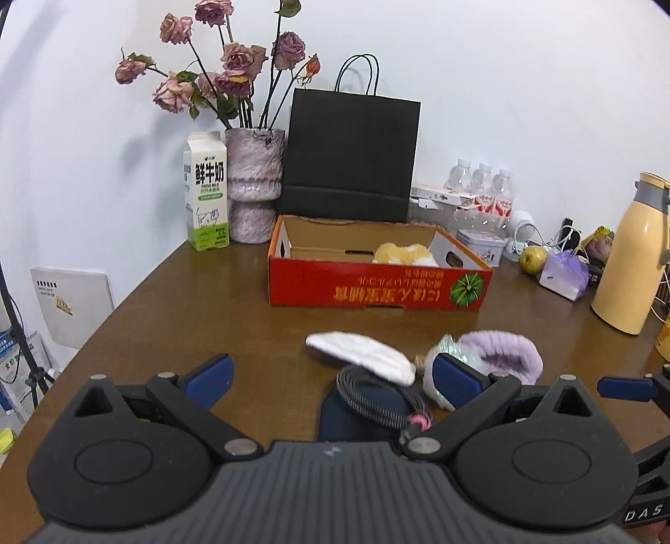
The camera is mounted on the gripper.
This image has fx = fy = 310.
Point column 397, row 278 nearer to the lens than point column 310, row 106? (yes/no)
Yes.
So how far away from us is point column 427, row 435 in this picture in mm?
That's 64 mm.
how far point column 505, row 256 from point column 397, row 278
In mm, please.
Straight line: 486 mm.
What depth would a depth sensor at the camera report for point column 286, row 222 in mm?
The camera is 593 mm from point column 286, row 222.
I need to know if point column 158, row 88 is closer than 200 mm to the camera. (yes/no)
No.
Say which is more distant from the camera: point column 452, row 254 or point column 505, row 256.
Farther: point column 505, row 256
Kindly provide the distance between point column 452, row 254 and point column 158, row 88. In mm, please.
About 606 mm, straight-line.
Roughly how far is point column 310, row 106 from point column 286, row 222 in the actual scene in mm?
It comes to 235 mm.
